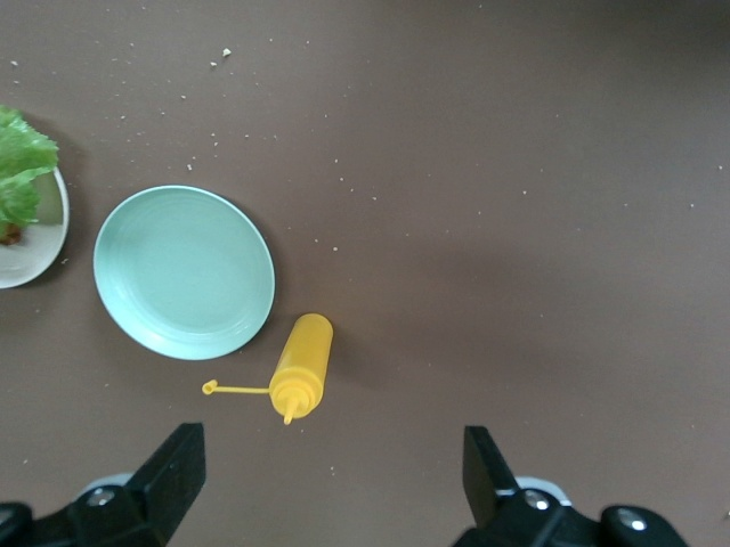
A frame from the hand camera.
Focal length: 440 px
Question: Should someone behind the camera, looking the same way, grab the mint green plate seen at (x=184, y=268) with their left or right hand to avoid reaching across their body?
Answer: left

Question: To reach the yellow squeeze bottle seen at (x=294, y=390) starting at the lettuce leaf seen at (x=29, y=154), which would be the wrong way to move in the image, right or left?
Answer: left

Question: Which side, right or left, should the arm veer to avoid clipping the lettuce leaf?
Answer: right

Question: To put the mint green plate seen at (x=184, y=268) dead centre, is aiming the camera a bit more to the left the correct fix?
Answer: yes

